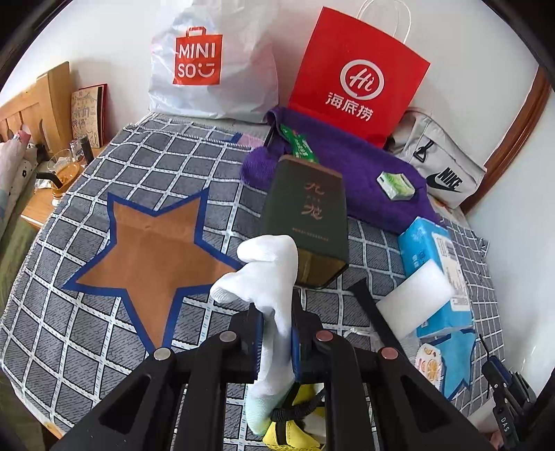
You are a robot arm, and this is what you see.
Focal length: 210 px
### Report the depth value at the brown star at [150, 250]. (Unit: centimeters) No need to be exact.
18 cm or so.

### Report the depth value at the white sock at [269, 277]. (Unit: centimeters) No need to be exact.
That's 10 cm.

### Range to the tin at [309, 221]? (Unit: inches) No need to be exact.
The depth is 7 in.

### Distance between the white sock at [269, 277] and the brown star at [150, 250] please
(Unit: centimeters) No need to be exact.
roughly 14 cm

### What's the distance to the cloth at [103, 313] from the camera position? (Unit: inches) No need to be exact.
Approximately 5 in.

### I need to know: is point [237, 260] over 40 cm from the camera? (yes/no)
no

